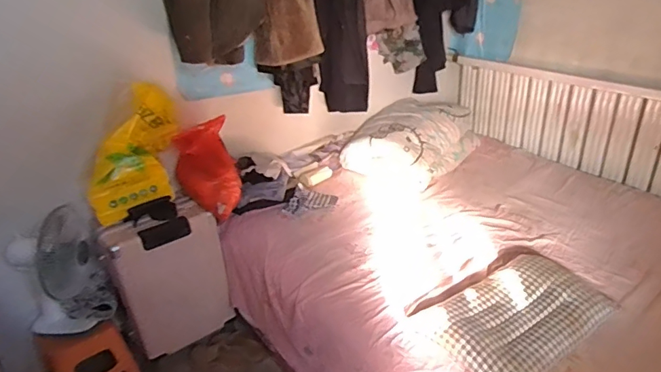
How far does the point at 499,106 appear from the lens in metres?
2.31

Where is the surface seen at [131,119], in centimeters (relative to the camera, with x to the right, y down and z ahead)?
(-65.6, -21.3, 162.5)

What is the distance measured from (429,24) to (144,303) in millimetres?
1704

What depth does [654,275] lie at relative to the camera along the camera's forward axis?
1.42 m

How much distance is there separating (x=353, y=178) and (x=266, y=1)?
78.9 cm

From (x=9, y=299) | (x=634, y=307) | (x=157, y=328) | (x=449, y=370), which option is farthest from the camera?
(x=157, y=328)

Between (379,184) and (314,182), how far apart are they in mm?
283

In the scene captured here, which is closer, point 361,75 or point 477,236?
point 477,236

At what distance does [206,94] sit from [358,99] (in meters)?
0.72

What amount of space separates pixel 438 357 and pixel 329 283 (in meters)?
0.45

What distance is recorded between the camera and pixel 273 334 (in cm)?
177.6

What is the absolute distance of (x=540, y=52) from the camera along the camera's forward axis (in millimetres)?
2132

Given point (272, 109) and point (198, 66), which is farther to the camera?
point (272, 109)

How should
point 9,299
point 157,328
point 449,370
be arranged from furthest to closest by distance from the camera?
point 157,328, point 9,299, point 449,370

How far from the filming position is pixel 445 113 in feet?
7.12

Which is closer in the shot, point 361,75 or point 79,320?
point 79,320

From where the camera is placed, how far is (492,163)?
87.45 inches

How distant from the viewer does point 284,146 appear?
2129mm

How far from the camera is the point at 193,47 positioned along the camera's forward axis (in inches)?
63.13

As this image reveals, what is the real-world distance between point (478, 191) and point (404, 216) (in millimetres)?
439

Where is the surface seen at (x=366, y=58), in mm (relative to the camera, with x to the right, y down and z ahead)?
(166, -556, 2108)

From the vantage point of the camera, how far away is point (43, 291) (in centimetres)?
159.4

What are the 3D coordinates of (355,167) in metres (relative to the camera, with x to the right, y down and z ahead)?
(0.118, -0.078, 2.095)
